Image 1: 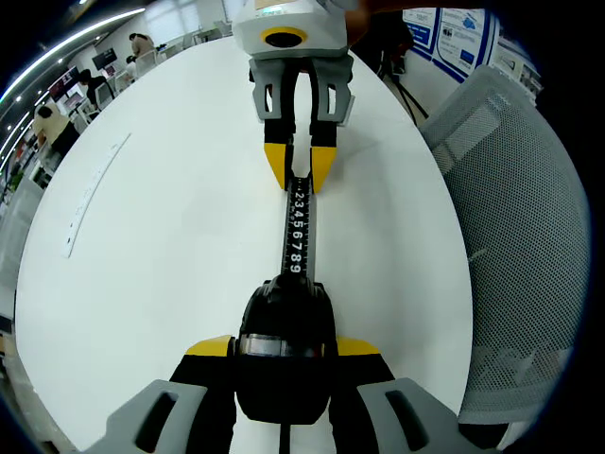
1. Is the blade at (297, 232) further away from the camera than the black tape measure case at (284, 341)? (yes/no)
yes
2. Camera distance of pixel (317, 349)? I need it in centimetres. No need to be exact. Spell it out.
eight centimetres
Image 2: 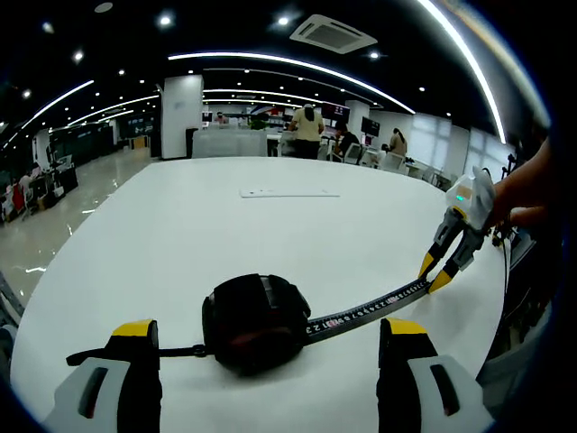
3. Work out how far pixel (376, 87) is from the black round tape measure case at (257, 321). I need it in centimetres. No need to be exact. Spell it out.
six hundred five centimetres
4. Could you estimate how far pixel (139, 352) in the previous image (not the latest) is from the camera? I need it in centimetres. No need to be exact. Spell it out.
fourteen centimetres
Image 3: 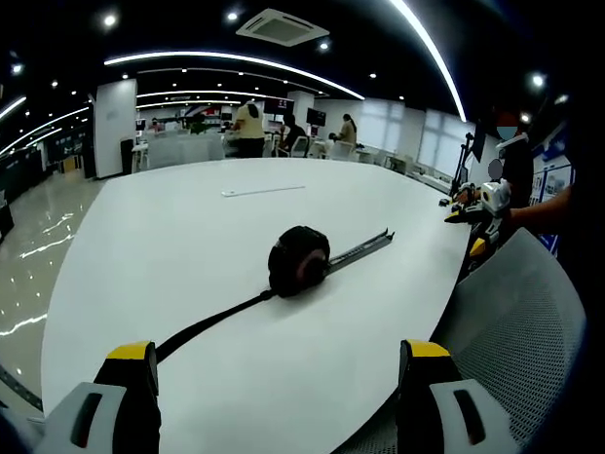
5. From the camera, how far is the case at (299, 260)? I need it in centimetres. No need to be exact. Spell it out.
twenty-four centimetres
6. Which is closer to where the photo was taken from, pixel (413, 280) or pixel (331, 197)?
pixel (413, 280)
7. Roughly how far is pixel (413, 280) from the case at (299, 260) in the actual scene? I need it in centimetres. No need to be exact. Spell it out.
twenty-four centimetres
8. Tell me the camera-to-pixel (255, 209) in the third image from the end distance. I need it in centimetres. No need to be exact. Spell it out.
twenty centimetres
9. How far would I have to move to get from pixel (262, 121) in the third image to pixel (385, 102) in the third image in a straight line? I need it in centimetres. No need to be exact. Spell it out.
four hundred twenty-nine centimetres
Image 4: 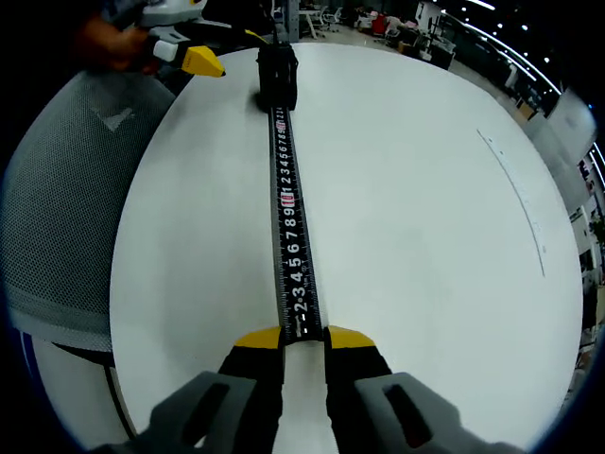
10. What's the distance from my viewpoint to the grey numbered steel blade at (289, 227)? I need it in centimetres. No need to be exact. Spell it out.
fifteen centimetres
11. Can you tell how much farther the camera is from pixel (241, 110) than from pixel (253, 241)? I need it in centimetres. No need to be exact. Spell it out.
seven centimetres
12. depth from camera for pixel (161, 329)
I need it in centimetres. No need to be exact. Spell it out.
twelve centimetres
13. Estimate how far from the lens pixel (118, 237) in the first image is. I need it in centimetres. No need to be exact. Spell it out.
nineteen centimetres
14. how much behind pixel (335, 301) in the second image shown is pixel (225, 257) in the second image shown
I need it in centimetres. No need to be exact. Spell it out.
five centimetres
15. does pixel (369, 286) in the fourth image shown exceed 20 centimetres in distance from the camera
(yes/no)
no
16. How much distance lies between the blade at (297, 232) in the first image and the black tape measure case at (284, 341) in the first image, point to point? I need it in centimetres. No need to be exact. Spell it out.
eleven centimetres
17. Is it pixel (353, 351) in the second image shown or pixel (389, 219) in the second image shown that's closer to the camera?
pixel (353, 351) in the second image shown
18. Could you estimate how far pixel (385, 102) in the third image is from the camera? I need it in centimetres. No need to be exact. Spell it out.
five hundred six centimetres
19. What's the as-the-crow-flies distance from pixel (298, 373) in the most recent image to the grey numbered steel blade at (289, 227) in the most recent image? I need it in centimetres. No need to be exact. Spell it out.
eleven centimetres
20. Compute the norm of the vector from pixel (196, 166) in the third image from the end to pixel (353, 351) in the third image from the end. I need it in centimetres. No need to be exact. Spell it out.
eighty-three centimetres
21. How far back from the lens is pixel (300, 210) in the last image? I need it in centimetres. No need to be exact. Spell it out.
fifteen centimetres
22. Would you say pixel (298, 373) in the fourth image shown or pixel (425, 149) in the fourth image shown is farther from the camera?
pixel (425, 149) in the fourth image shown
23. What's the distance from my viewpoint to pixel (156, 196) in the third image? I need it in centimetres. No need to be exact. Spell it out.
fifty-one centimetres
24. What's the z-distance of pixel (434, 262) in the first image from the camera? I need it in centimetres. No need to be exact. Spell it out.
seventeen centimetres
